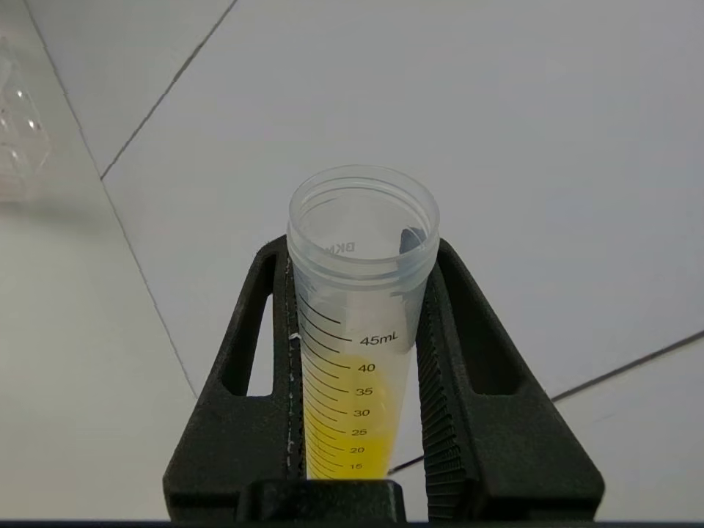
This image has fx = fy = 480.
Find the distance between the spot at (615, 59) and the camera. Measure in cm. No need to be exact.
approx. 28 cm
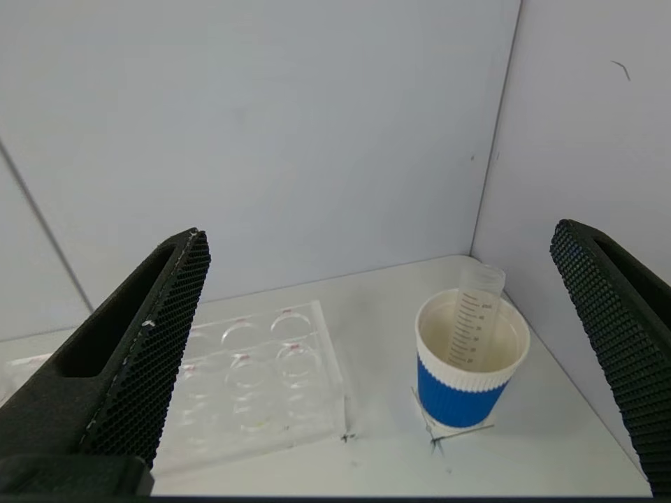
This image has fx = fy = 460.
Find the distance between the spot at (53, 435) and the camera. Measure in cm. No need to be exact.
approx. 7 cm
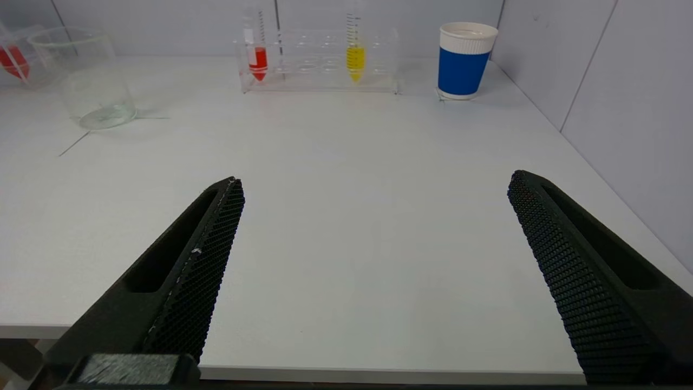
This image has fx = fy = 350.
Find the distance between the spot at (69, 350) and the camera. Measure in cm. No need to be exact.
approx. 6 cm
